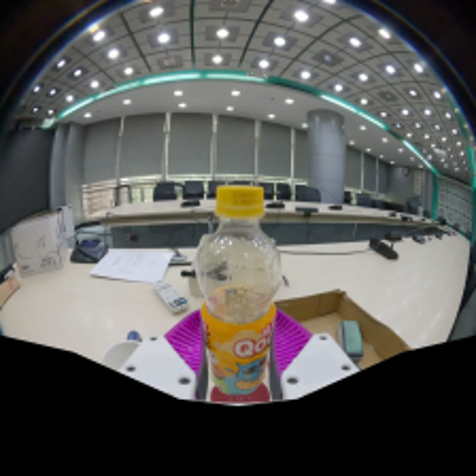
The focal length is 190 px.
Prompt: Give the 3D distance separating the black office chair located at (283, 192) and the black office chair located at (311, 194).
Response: 247.0cm

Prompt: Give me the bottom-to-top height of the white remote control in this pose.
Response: I'd say 2.7cm.

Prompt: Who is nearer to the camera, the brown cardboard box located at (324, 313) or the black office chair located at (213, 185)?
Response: The brown cardboard box is closer to the camera.

